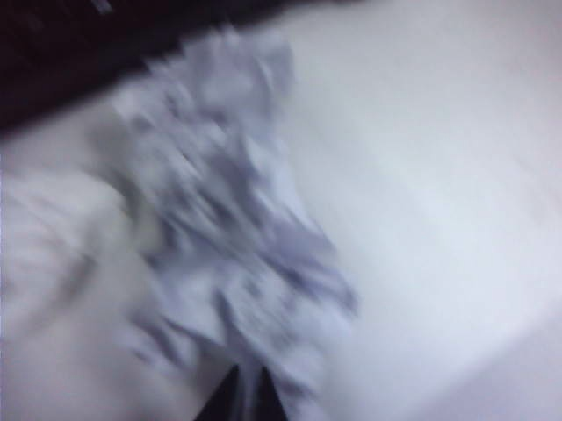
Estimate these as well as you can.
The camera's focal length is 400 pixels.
* **viewer distance to the spot at pixel 306,74:** 19 cm.
* **the spot at pixel 344,393 depth:** 14 cm.
* **estimated 3D distance, the spot at pixel 382,331 to the spot at pixel 421,139:** 9 cm.
* **straight-line distance the spot at pixel 344,393 to the spot at pixel 372,381:** 1 cm.
* **distance from the spot at pixel 27,250 to the spot at pixel 439,225:** 16 cm.
* **the spot at pixel 421,139 observed depth:** 18 cm.
* **depth of the spot at pixel 382,331:** 15 cm.
